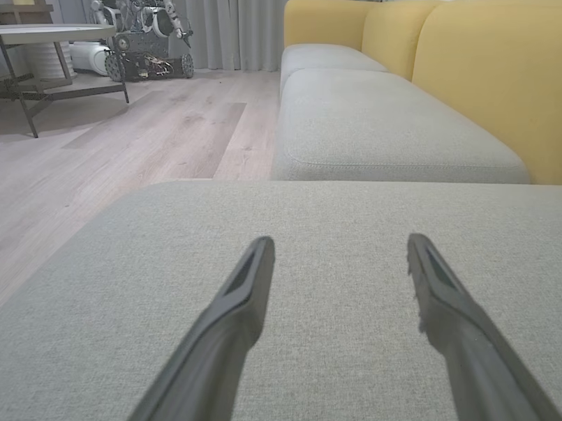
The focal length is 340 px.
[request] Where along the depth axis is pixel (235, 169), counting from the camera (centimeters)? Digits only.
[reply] 145.6
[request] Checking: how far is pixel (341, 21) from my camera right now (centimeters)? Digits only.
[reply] 260.0
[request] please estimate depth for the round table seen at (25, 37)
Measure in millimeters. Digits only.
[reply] 1672
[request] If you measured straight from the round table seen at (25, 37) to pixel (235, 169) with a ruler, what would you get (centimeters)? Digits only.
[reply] 114.7
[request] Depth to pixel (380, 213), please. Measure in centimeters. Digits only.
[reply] 40.7
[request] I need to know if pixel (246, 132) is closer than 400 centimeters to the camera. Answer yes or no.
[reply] Yes
